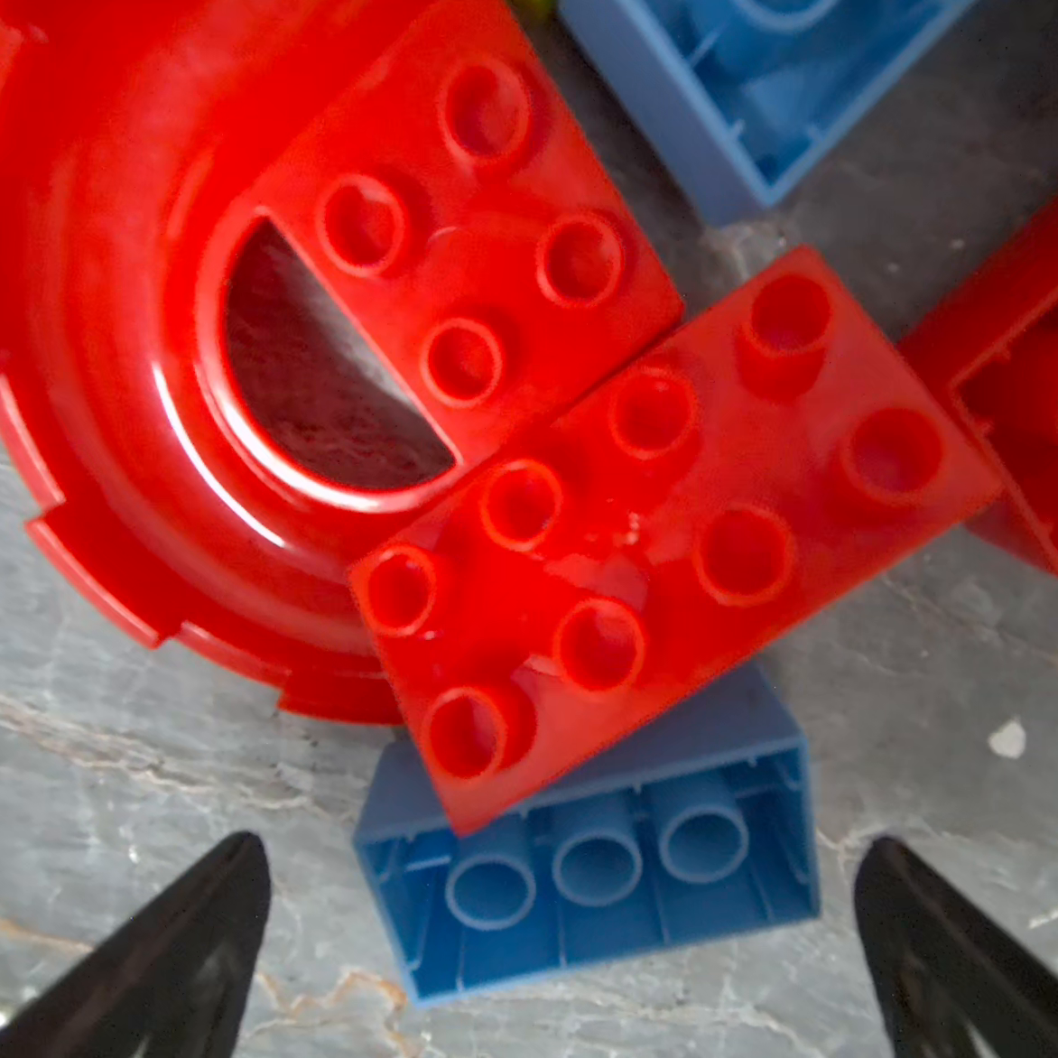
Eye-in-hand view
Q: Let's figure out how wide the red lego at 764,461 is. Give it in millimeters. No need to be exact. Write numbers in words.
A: Thirty-one millimetres
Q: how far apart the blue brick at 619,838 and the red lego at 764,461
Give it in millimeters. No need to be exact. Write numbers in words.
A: Fifty-six millimetres
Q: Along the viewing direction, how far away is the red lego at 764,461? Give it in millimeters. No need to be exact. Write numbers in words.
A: Sixty-one millimetres
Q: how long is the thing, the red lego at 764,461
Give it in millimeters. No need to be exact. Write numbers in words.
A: Sixty-one millimetres
